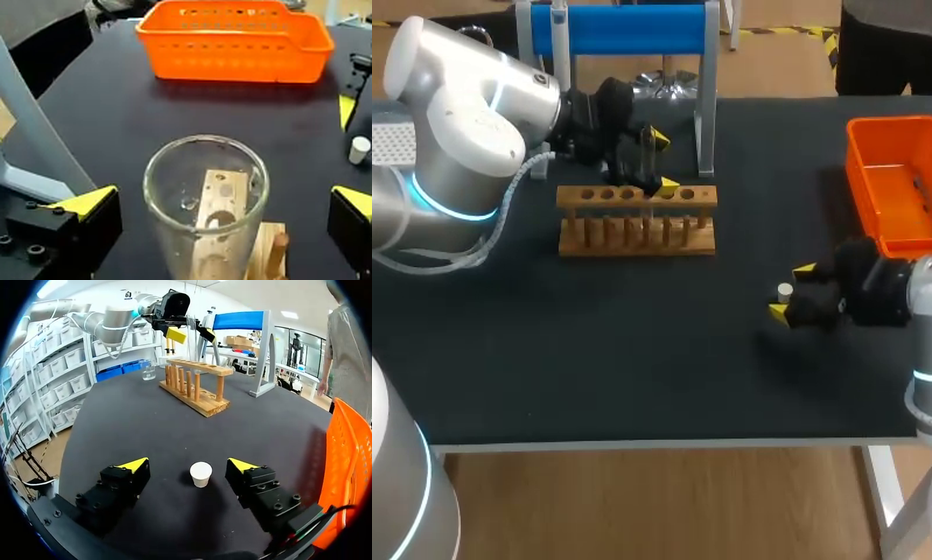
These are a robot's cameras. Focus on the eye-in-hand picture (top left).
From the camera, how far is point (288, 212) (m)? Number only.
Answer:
0.266
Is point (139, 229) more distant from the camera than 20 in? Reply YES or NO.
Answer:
NO
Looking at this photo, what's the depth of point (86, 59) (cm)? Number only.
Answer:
53.7
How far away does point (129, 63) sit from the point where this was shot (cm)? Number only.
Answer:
50.3
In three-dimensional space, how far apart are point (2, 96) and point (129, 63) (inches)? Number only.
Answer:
13.2
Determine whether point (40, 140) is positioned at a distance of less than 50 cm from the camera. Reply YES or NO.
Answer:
YES
